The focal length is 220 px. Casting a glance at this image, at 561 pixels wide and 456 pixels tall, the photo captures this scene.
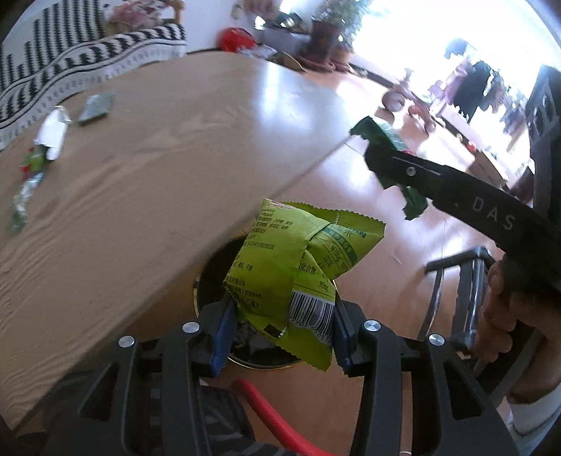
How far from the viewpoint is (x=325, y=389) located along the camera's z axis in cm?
51.9

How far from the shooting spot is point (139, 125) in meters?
0.24

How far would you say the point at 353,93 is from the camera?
1857 millimetres

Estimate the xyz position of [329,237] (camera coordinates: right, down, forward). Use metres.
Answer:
(0.023, 0.004, 0.105)

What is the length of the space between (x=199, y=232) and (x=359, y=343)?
0.491ft

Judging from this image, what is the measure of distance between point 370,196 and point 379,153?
0.95 meters

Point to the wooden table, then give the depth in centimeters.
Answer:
[151, 182], 19.4 centimeters

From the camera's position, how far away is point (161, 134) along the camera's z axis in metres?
0.24

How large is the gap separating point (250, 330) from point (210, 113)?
453 millimetres

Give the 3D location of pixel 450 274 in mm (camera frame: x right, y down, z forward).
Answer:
(861, 232, 873)

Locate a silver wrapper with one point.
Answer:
[53,133]

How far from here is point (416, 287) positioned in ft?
2.60

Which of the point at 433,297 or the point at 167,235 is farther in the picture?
the point at 433,297

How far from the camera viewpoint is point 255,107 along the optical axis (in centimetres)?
31.1

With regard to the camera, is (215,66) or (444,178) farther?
(215,66)

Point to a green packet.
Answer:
(97, 108)

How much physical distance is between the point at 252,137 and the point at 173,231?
156 millimetres

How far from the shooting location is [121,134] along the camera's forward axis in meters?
0.23

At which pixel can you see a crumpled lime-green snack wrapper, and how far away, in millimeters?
[296, 270], 94 millimeters

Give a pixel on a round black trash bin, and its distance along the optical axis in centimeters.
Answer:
[220, 270], 40.4 centimeters

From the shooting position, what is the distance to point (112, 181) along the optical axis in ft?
0.60
